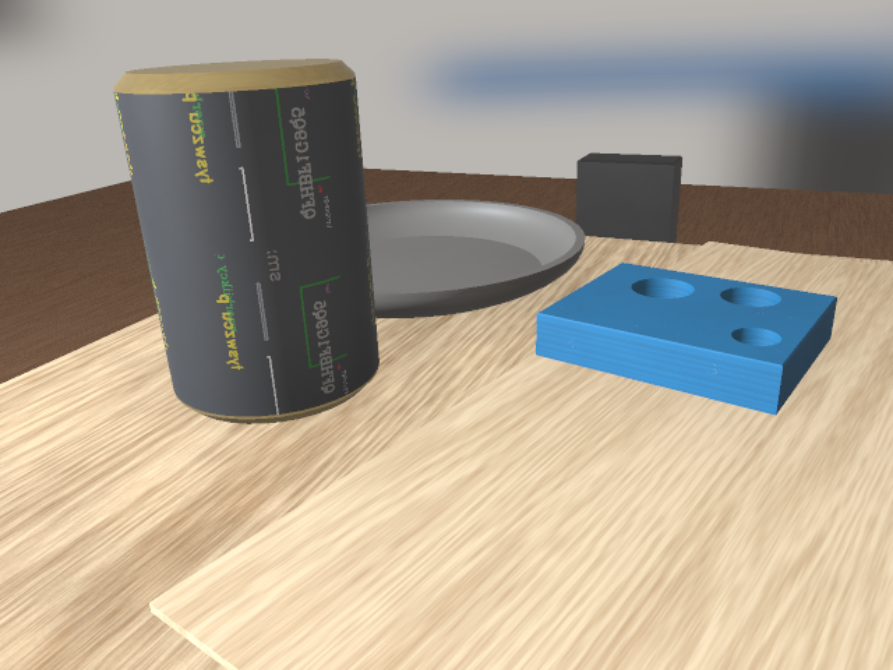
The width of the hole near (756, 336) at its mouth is 16 millimeters.
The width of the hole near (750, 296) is 22 millimeters.
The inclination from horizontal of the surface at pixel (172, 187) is 90°.
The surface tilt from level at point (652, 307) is 0°.
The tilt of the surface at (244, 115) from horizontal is 90°.
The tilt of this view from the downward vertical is 67°.
